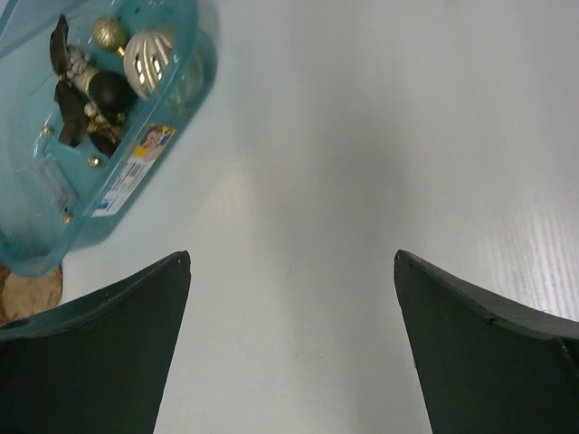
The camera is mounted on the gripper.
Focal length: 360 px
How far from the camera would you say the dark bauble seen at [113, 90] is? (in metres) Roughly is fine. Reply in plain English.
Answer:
From where the picture was taken, the dark bauble seen at [113, 90] is about 0.39 metres away.
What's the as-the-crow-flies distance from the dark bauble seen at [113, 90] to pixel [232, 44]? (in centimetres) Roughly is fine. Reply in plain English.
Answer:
The direct distance between the dark bauble seen at [113, 90] and pixel [232, 44] works out to 14 centimetres.
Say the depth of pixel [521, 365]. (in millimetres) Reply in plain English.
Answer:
The camera sees pixel [521, 365] at a depth of 66 millimetres.
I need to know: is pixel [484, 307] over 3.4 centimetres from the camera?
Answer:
yes
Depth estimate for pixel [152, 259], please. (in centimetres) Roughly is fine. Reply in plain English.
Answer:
The z-distance from the camera to pixel [152, 259] is 42 centimetres.
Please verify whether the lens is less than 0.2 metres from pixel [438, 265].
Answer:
no
